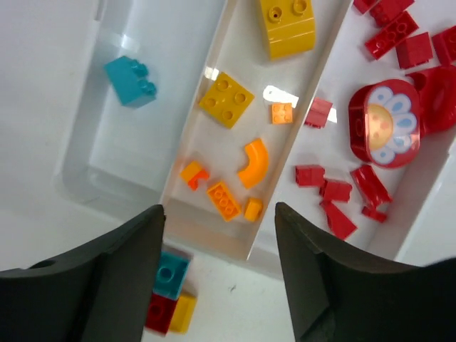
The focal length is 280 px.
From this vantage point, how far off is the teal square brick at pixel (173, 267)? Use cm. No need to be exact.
23 centimetres
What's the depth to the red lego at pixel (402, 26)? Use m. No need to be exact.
0.20 metres
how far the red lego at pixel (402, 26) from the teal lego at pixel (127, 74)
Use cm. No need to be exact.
20 centimetres
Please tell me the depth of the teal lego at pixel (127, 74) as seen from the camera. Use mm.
201 millimetres
